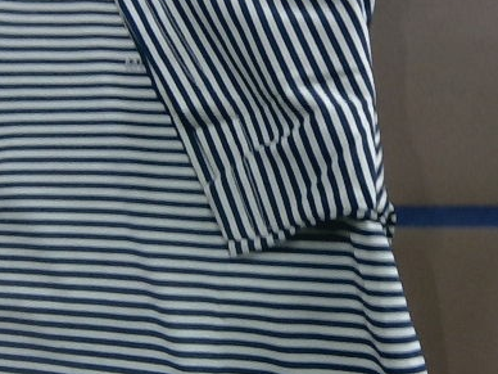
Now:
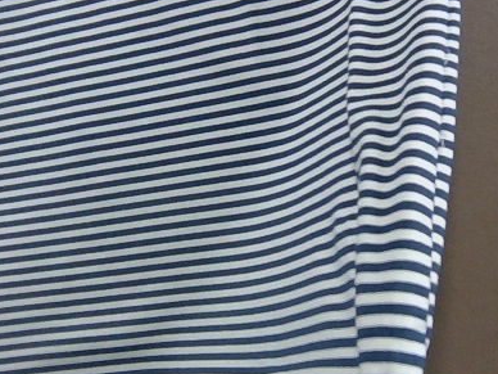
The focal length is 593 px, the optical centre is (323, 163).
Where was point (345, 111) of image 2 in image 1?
out of view
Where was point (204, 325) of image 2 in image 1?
out of view
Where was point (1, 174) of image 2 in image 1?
out of view
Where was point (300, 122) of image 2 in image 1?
out of view
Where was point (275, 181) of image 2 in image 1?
out of view
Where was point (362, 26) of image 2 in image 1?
out of view
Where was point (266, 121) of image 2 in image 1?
out of view
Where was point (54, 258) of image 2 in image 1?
out of view
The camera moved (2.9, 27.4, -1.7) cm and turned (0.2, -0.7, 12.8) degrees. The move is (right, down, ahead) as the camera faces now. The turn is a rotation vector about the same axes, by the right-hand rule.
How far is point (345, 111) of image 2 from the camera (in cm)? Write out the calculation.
In image 1: out of view, so can't triangulate
Estimated depth ≈ 26.1 cm
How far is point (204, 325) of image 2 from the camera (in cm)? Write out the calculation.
In image 1: out of view, so can't triangulate
Estimated depth ≈ 26.2 cm
